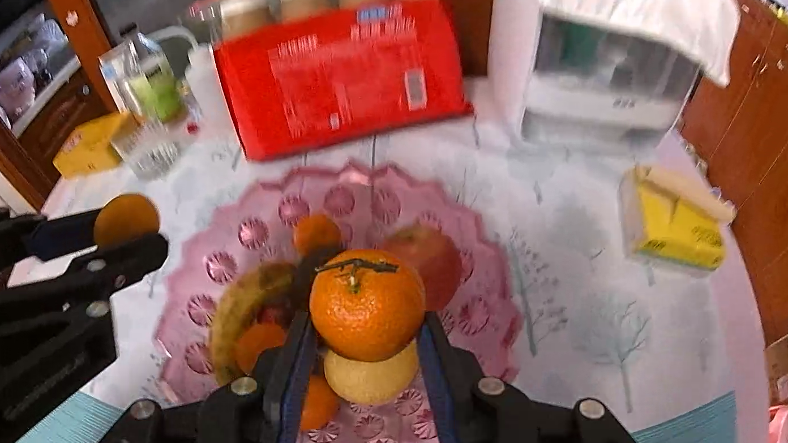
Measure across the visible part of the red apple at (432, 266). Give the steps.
Physical span ≈ 6.0 cm
Edges: (403, 228), (453, 293)
Span in the image = √((453 − 403)² + (293 − 228)²) = 82 px
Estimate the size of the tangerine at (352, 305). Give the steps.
Physical span ≈ 3.8 cm
Edges: (309, 305), (424, 305)
Span in the image = 424 − 309 = 115 px
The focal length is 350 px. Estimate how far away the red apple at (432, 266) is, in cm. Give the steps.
Distance from the camera = focal length × physical span ÷ span in the image = 350 × 6.0 ÷ 82 = 25.6 cm
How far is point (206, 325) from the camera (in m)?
0.262
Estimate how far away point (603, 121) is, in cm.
30.6
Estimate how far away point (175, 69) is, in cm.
46.4
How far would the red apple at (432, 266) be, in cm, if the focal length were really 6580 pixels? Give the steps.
Distance from the camera = focal length × physical span ÷ span in the image = 6580 × 6.0 ÷ 82 = 481.5 cm
